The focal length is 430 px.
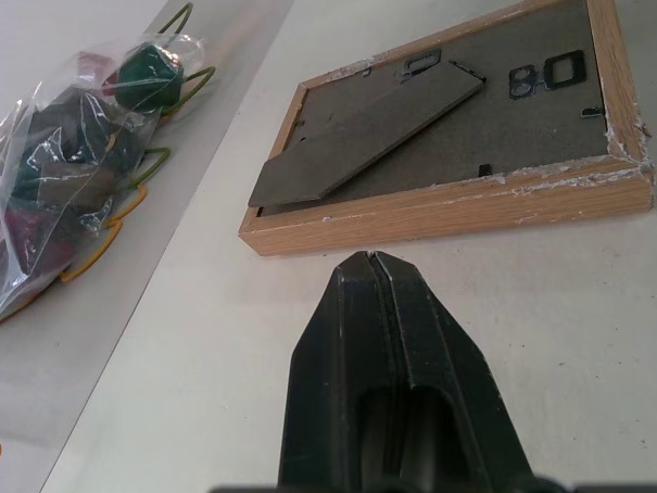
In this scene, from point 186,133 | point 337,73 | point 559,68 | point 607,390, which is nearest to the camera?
point 607,390

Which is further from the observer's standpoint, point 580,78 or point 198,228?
point 198,228

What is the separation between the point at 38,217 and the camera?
31.6cm

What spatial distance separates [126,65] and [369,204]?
32.4cm

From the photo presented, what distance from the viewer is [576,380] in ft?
0.401

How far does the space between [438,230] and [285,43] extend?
11.19 inches

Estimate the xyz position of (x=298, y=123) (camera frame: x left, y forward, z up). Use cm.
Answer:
(1.7, 24.7, 7.1)

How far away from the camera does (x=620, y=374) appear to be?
11.7 centimetres

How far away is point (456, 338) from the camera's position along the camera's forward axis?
6.8 cm

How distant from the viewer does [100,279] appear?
1.002ft

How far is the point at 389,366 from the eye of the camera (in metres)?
0.062

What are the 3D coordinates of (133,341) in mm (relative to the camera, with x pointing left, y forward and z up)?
(111, 244, -54)

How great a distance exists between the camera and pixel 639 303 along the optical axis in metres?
0.124

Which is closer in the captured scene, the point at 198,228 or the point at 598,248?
the point at 598,248

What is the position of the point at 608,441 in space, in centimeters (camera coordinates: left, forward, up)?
(-7.4, 11.0, -5.1)

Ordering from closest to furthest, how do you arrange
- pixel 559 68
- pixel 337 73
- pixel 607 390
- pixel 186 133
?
pixel 607 390, pixel 559 68, pixel 337 73, pixel 186 133

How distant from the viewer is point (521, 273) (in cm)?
14.8

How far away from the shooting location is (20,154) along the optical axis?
1.121 feet

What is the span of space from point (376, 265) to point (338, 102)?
0.573 ft

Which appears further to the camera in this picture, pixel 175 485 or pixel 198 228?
pixel 198 228

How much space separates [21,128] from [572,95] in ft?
1.347

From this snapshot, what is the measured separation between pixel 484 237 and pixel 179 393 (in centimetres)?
15.5

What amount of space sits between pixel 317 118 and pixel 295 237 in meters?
0.079
